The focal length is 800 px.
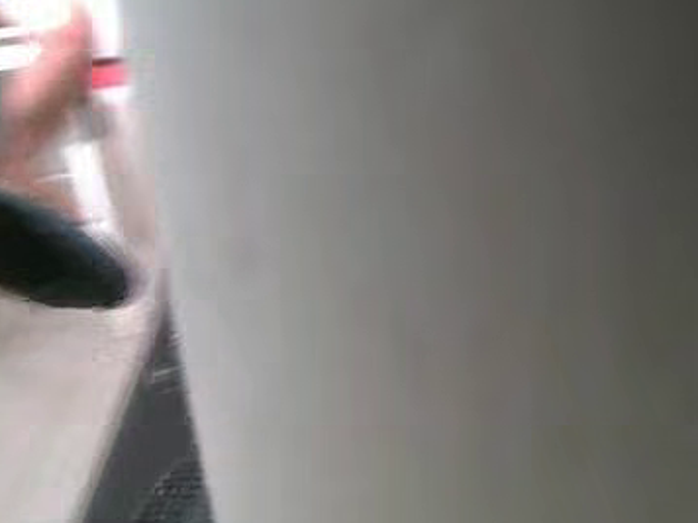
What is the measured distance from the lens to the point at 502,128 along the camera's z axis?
4.4 cm

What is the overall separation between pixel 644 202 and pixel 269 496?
0.04 meters

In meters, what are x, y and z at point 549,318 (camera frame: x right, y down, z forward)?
(0.012, 0.004, 0.047)

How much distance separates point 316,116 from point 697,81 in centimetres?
2.1

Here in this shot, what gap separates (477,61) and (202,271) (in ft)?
0.08

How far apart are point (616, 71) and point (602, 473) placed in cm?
2.6

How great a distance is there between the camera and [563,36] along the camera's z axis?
4.2 centimetres

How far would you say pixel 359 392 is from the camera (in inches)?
2.08

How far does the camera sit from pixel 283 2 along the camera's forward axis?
45 millimetres

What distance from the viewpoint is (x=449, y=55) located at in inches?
1.70

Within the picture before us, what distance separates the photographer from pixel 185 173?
54mm

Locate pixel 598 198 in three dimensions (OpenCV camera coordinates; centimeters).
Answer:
(1.4, -0.4, 4.4)

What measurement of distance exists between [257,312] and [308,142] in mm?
13

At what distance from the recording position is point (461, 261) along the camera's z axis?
0.05 metres

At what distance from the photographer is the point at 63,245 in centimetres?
22.8

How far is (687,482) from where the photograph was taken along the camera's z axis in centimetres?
5.1

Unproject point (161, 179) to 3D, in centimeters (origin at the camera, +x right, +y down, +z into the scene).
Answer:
(-1.3, -0.6, 5.7)
